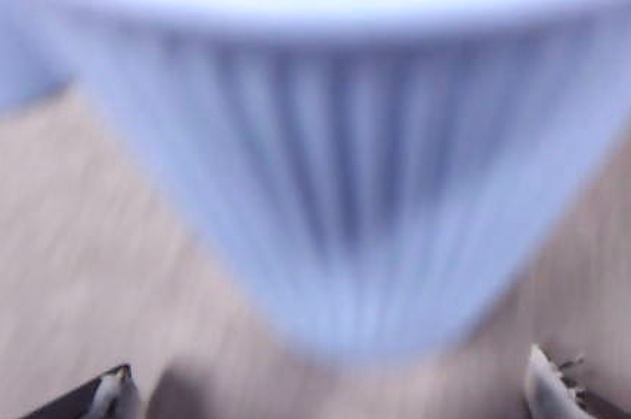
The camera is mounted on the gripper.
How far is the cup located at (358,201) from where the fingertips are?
The Euclidean distance from the gripper fingertips to the cup located at (358,201) is 7.2 cm.

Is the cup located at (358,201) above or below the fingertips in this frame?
The cup located at (358,201) appears above the fingertips in the frame.

